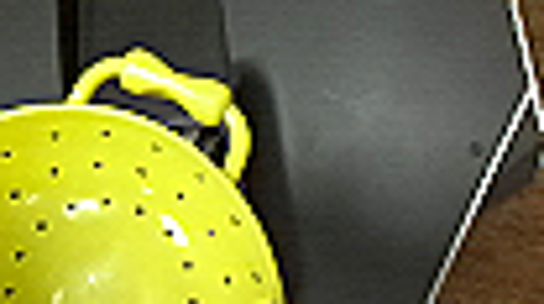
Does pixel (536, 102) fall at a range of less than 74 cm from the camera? yes
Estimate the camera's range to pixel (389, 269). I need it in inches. Its depth is about 15 in.
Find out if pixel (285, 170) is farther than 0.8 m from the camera no
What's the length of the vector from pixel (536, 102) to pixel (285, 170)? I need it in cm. Estimated: 19 cm.
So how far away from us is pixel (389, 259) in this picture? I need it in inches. Around 15 in.
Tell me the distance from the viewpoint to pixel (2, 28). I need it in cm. The depth is 50 cm.
